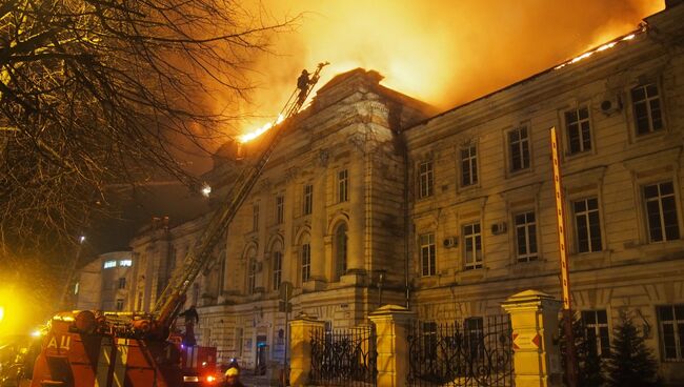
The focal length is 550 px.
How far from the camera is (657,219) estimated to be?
19.6 meters

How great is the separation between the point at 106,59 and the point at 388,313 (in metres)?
8.85

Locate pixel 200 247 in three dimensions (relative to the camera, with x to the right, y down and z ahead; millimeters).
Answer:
(-6029, 2308, 23547)

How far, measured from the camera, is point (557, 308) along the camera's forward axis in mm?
11242

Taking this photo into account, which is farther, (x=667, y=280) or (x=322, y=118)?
(x=322, y=118)

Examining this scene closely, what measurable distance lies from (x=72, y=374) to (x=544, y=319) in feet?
31.1

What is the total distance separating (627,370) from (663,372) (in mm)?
2126

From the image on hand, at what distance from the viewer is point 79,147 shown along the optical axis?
8188 mm

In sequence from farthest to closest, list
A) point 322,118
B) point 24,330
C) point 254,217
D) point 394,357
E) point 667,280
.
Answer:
point 254,217, point 322,118, point 24,330, point 667,280, point 394,357

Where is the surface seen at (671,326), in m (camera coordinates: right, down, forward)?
(11.04, 4.45, 18.50)

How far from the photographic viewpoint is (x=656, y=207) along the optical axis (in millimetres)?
19750

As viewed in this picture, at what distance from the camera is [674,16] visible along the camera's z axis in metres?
19.5

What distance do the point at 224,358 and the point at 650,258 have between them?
2933 centimetres

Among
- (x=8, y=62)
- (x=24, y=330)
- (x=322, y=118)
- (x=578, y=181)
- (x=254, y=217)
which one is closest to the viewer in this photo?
(x=8, y=62)

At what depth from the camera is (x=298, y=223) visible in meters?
34.8

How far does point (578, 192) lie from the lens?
2214 cm

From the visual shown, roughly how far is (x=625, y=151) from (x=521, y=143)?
15.9ft

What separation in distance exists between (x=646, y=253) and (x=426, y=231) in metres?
11.2

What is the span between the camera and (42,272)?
26547 mm

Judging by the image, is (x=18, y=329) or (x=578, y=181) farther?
(x=18, y=329)

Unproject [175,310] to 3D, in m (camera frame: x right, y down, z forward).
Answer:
(-6.18, 4.34, 20.47)

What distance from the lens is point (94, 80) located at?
29.4 ft
